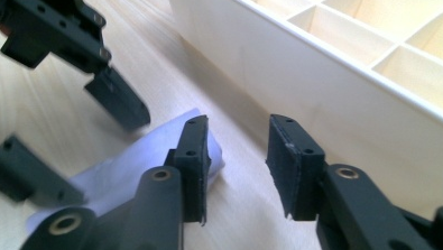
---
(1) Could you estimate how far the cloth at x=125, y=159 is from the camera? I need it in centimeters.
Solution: 12.3 centimeters
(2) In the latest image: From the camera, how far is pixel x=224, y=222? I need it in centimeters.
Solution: 13.4 centimeters
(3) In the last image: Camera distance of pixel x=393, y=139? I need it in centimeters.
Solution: 9.1 centimeters
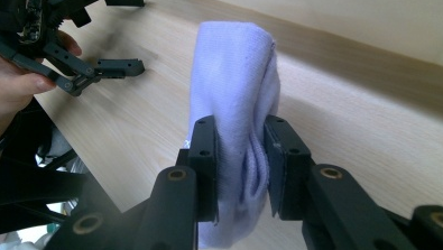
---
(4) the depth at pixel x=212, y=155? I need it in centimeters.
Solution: 7.2 centimeters
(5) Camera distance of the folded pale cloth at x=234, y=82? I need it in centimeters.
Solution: 8.9 centimeters
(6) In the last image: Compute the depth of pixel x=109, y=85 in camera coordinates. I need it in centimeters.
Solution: 27.2 centimeters
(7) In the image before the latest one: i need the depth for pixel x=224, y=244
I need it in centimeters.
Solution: 12.7 centimeters
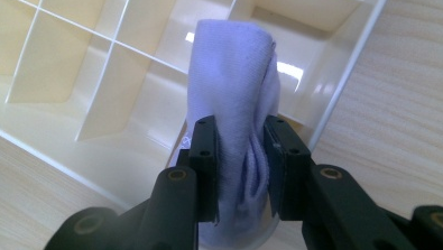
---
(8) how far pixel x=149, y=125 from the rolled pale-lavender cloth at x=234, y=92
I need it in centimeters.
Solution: 11.5 centimeters
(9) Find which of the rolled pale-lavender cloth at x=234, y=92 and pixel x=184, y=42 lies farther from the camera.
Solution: Pixel x=184, y=42
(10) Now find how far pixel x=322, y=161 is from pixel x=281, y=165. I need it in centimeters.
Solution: 10.4 centimeters
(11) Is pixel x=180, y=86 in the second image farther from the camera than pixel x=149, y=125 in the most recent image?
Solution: Yes
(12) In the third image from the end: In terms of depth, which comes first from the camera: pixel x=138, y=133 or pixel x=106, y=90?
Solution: Pixel x=106, y=90
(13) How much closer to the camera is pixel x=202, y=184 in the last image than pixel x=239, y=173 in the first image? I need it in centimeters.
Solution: 7.4 centimeters
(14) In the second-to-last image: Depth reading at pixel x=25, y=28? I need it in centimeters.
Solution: 20.5 centimeters
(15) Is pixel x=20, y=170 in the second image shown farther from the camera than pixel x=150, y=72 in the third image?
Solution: Yes
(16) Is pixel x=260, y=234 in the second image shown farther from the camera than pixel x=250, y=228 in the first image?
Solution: Yes
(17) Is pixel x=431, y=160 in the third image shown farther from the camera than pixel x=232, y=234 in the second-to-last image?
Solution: Yes
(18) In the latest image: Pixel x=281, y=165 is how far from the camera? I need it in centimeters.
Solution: 7.7 centimeters
